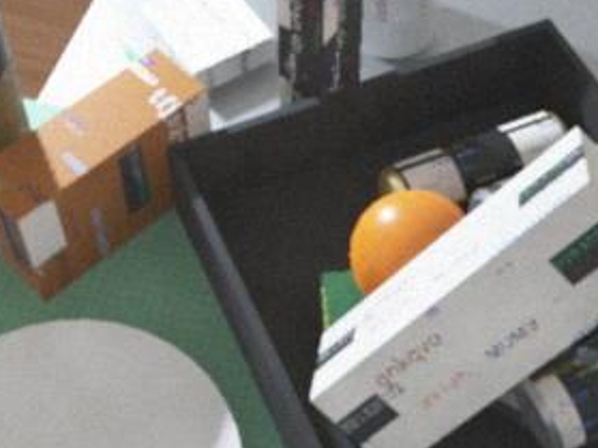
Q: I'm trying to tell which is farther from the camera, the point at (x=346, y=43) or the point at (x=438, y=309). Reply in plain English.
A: The point at (x=346, y=43) is more distant.
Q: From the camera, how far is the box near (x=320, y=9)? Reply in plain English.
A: I'd say 81.4 centimetres.
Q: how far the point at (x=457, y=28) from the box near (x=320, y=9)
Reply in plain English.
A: Roughly 23.4 centimetres.
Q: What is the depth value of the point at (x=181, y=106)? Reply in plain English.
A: It's 84.0 centimetres away.
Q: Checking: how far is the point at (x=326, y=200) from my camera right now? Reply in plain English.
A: Looks like 91.3 centimetres.
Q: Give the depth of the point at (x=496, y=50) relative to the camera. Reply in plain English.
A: About 91.0 centimetres from the camera.
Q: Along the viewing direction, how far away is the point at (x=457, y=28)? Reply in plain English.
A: Maybe 101.7 centimetres.
